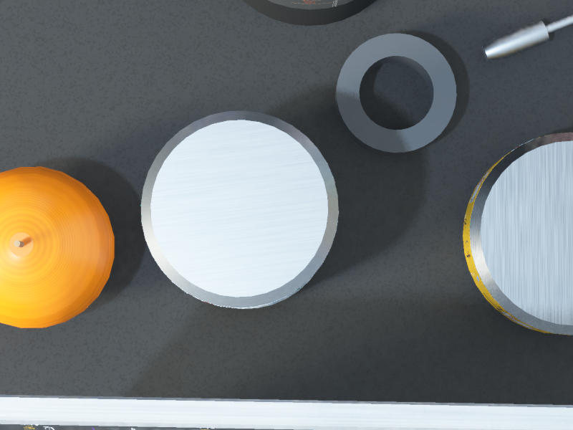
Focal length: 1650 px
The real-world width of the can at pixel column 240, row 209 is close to 0.073m.
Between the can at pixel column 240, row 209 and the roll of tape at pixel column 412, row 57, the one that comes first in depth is the can.
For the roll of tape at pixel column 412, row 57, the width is 0.053m.
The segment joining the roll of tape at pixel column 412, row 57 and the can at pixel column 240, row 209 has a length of 0.136m.
